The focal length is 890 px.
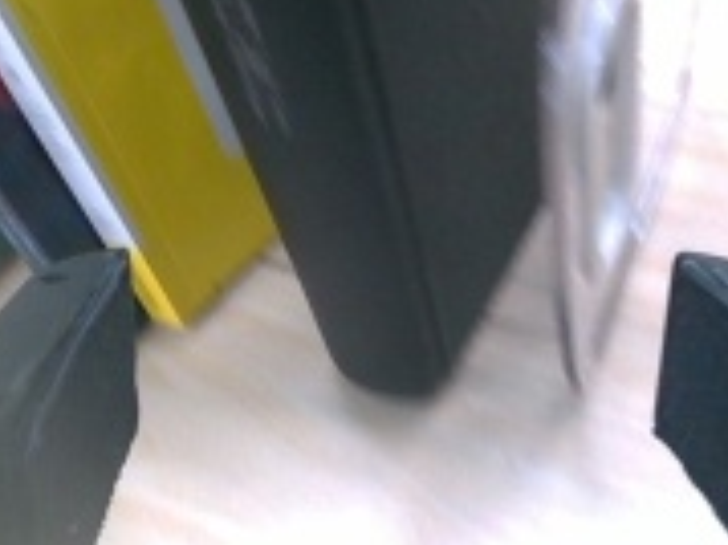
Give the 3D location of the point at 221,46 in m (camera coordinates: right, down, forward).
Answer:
(-0.028, -0.044, 0.169)

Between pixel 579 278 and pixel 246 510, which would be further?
pixel 246 510

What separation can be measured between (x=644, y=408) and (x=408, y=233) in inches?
3.65

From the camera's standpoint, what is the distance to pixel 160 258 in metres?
0.26

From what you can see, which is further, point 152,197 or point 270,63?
point 152,197

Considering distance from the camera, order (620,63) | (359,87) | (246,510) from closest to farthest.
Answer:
(359,87)
(620,63)
(246,510)

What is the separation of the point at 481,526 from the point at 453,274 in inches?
2.61

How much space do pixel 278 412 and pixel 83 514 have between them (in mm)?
180

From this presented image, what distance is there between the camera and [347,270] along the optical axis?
21.1cm

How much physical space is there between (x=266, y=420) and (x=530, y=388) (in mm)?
77

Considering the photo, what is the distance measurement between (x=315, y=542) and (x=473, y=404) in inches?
2.30

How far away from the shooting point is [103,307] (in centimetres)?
9.0

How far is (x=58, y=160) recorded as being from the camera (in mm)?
233

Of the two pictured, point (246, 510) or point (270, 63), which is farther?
point (246, 510)

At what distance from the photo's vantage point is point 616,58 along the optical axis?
7.49 inches

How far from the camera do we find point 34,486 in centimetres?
7.1

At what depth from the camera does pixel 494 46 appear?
214 mm

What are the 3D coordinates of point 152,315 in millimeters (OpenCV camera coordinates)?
(-69, 14, 285)

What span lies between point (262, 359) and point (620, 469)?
10.9 centimetres

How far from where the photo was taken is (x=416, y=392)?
24.5 cm

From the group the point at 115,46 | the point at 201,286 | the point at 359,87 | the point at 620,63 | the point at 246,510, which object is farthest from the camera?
the point at 201,286

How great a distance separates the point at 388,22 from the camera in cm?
16.4

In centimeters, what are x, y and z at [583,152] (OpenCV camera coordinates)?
(4.6, -2.5, 18.8)
